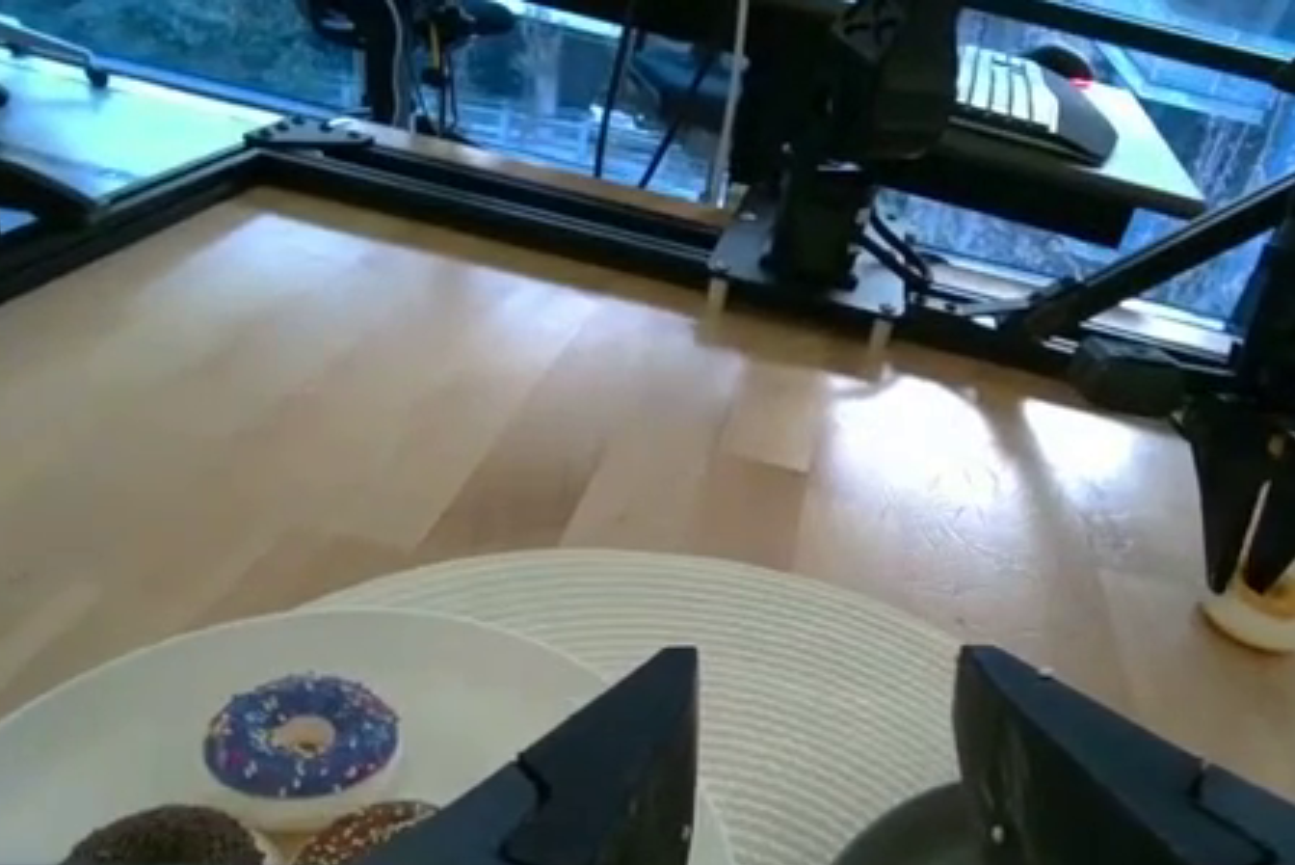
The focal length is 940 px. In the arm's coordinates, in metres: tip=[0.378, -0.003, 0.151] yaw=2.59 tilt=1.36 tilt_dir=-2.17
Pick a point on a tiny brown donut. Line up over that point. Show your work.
Tiny brown donut: at (345, 828)
Going straight down, the gripper lands: below the image
Offset right in the image ≈ -0.083 m
Offset up in the image ≈ 0.070 m
Image right, in the arm's axes = (cos(yaw), sin(yaw)) = (cos(2.59), sin(2.59)) = (-0.852, 0.524)
Image up, in the arm's axes = (-sin(yaw), cos(yaw)) = (-0.524, -0.852)
Move = offset right * image right + offset up * image up = -0.083 * (-0.852, 0.524) + 0.070 * (-0.524, -0.852) = (0.034, -0.103) m
New position = tip + move = (0.378, -0.003) + (0.034, -0.103) = (0.412, -0.106) m
Length of the move = sqrt(0.034^2 + (-0.103)^2) = 0.108 m
Already lined up (within 0.02 m)? 0.108 >= 0.02, so no
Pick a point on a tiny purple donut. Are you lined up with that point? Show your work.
Tiny purple donut: at (299, 742)
Going straight down, the gripper lands: below the image
Offset right in the image ≈ -0.104 m
Offset up in the image ≈ 0.095 m
Image right, in the arm's axes = (cos(yaw), sin(yaw)) = (cos(2.59), sin(2.59)) = (-0.852, 0.524)
Image up, in the arm's axes = (-sin(yaw), cos(yaw)) = (-0.524, -0.852)
Move = offset right * image right + offset up * image up = -0.104 * (-0.852, 0.524) + 0.095 * (-0.524, -0.852) = (0.039, -0.135) m
New position = tip + move = (0.378, -0.003) + (0.039, -0.135) = (0.417, -0.138) m
Length of the move = sqrt(0.039^2 + (-0.135)^2) = 0.141 m
Lined up (within 0.02 m)? 0.141 >= 0.02, so no
